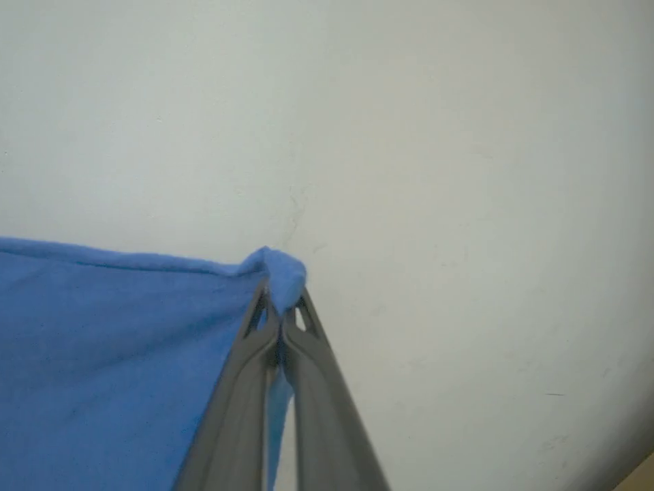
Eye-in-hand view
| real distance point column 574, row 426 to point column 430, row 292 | 41.8 cm. |
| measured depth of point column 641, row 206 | 39.9 cm. |
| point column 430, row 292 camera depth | 38.6 cm. |
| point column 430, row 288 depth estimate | 38.3 cm. |
